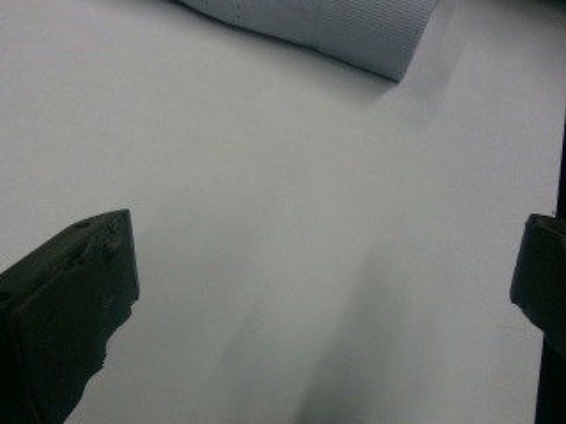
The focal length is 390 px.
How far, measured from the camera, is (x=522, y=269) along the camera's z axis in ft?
0.281

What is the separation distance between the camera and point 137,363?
132 mm

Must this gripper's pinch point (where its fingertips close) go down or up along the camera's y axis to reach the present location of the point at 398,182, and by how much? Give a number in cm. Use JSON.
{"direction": "up", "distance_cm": 2.2}

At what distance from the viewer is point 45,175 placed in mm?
168

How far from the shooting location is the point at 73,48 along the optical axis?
8.43 inches

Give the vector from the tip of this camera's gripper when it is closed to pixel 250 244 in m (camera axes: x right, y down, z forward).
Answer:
(-0.025, 0.006, 0.048)

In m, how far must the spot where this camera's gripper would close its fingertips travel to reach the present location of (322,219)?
0.058

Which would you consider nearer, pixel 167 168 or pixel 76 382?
pixel 76 382

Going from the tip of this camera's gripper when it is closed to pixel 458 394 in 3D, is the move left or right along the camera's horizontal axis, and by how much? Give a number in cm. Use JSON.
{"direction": "right", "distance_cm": 5.3}

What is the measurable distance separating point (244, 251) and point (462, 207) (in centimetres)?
10.7

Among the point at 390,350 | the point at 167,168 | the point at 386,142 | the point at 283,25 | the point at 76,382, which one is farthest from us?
the point at 283,25

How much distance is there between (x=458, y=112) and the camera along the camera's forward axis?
0.220 metres

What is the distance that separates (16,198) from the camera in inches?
6.34

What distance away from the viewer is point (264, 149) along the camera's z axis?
0.621 feet

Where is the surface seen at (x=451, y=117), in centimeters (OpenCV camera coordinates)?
(9.6, -5.4, 21.7)

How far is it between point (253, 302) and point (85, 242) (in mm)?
82

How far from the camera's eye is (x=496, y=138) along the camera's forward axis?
8.34 inches

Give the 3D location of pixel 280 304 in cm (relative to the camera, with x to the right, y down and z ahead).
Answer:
(-0.1, 3.6, 14.8)

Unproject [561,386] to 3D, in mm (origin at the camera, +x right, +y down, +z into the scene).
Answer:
(105, 66, 142)

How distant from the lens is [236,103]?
0.205m

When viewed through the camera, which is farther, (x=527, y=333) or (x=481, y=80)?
(x=481, y=80)

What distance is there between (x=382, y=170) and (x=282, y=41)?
0.110 metres

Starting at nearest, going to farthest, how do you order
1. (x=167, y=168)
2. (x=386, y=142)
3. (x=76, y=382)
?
1. (x=76, y=382)
2. (x=167, y=168)
3. (x=386, y=142)

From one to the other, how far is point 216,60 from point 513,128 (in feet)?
0.577

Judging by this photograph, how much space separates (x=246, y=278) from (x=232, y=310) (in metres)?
0.014

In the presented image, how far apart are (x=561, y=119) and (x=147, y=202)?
0.787ft
